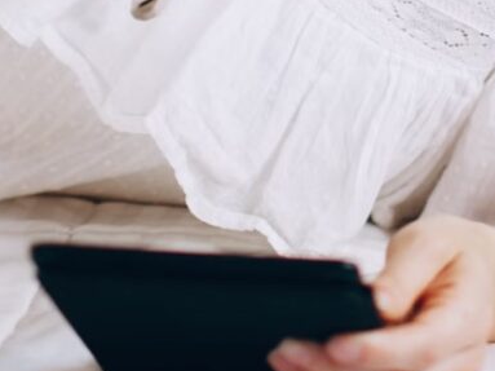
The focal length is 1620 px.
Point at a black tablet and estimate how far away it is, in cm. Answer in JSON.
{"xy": [197, 310], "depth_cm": 83.4}
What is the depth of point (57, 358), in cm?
99.2
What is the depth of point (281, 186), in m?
1.062
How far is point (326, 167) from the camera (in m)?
1.072
